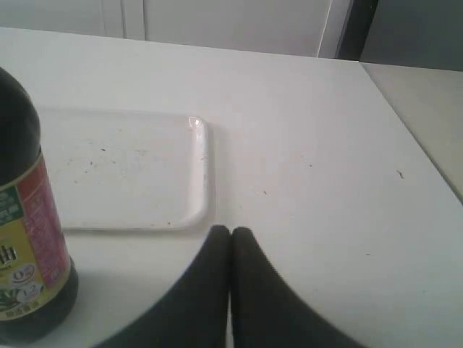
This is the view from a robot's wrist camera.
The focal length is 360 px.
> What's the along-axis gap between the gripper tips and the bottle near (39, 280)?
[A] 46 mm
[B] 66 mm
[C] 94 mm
[B]
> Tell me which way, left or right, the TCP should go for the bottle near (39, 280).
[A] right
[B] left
[B]
